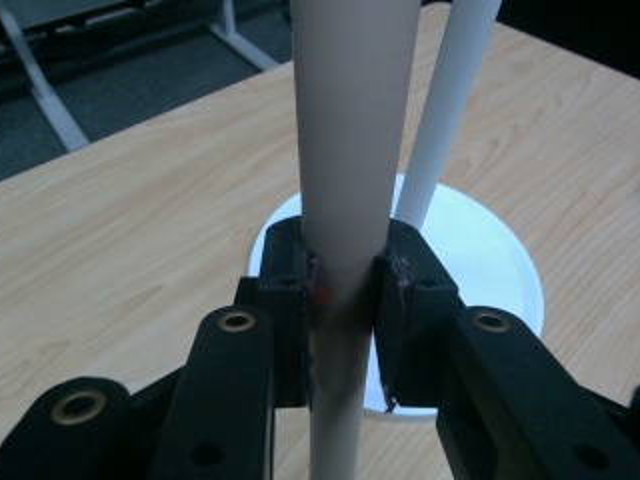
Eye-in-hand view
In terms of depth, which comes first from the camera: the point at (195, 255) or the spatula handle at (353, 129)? spatula handle at (353, 129)
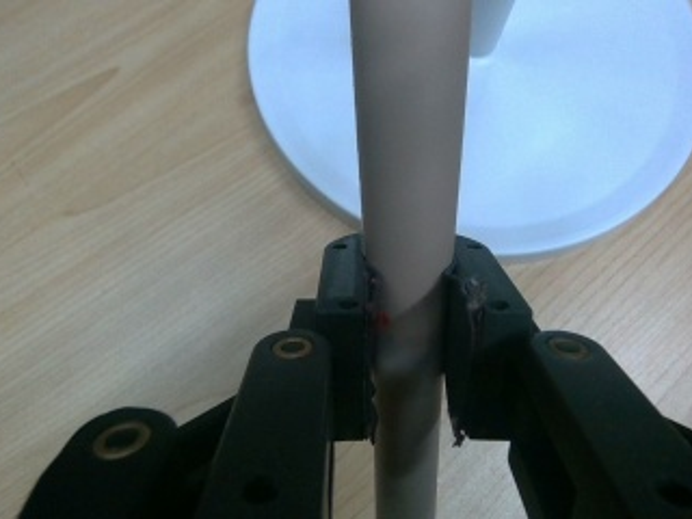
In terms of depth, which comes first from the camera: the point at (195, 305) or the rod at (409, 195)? rod at (409, 195)
